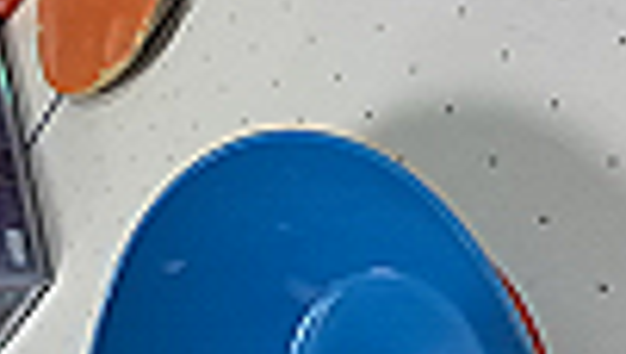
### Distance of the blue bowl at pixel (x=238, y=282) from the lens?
About 7.8 inches from the camera.

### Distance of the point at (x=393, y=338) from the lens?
About 7.0 inches from the camera.

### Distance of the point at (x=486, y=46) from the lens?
About 7.3 inches from the camera.

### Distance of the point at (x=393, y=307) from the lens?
About 7.0 inches from the camera.

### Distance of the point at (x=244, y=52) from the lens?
About 10.6 inches from the camera.

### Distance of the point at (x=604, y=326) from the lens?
About 5.8 inches from the camera.

